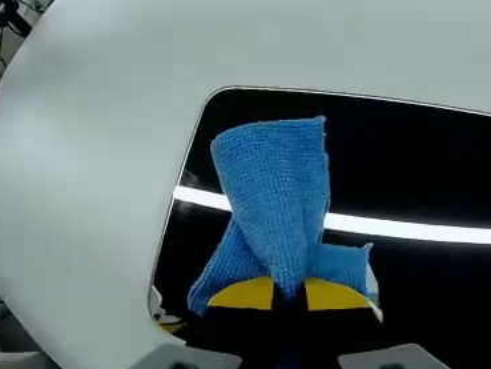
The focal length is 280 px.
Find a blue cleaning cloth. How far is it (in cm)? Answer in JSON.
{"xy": [272, 165], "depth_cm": 11.3}
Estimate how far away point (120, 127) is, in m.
0.197
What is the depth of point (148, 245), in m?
0.154
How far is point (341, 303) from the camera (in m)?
0.083
